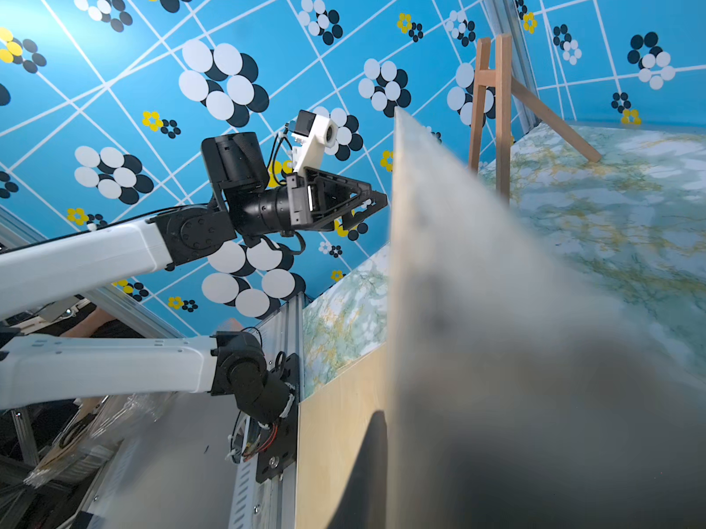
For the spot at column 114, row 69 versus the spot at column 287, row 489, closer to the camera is the spot at column 287, row 489.
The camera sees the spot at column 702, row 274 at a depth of 0.255 meters.
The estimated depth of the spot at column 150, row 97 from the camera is 0.585 meters.
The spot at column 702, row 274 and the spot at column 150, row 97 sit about 0.842 meters from each other.
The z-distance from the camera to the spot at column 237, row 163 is 0.393 meters.
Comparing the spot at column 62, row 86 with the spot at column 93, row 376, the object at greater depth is the spot at column 62, row 86.
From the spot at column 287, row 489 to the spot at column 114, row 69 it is 0.690 meters.
